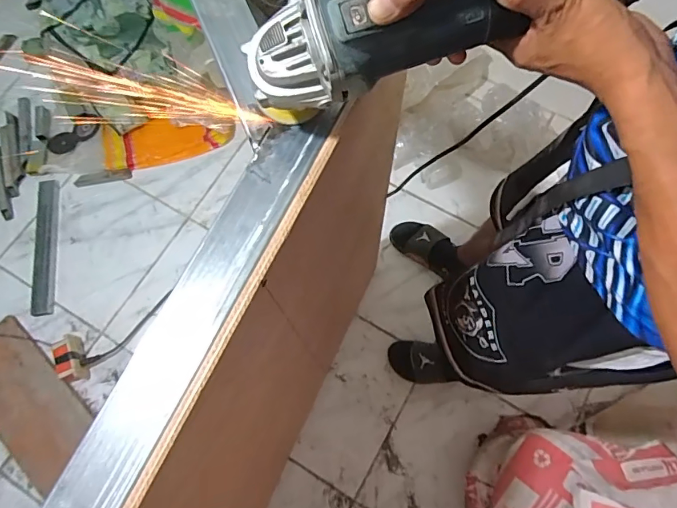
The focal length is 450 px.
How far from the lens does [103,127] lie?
1.27 m

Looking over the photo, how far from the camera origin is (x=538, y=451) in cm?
87.8

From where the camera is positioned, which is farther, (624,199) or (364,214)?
(364,214)

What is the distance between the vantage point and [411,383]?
1.12 meters

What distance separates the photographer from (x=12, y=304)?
1167 millimetres

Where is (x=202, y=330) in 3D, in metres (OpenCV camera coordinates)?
(-0.101, 0.056, 0.332)

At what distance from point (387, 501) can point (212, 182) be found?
0.94 m

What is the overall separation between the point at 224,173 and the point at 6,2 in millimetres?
900

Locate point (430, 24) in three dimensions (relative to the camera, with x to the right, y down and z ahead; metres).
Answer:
(0.062, -0.155, 0.302)

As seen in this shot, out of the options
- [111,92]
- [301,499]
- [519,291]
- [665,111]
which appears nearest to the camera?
[665,111]

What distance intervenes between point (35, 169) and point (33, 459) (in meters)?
0.76

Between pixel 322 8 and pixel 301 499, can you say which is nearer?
pixel 322 8

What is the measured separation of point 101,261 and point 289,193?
1052 millimetres

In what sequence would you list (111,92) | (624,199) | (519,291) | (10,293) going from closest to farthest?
(624,199) < (519,291) < (10,293) < (111,92)

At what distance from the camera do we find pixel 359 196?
1219mm

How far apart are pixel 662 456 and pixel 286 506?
2.566 ft

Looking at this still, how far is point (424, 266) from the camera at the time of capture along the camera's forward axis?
47.55 inches

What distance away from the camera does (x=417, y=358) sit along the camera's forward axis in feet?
3.70

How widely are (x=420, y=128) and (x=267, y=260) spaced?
100.4 centimetres

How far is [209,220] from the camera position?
124.5 cm

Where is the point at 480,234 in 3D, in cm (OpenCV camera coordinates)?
(29.9, -4.1, 94.4)

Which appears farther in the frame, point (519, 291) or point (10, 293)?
point (10, 293)

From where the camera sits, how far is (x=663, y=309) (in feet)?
0.84
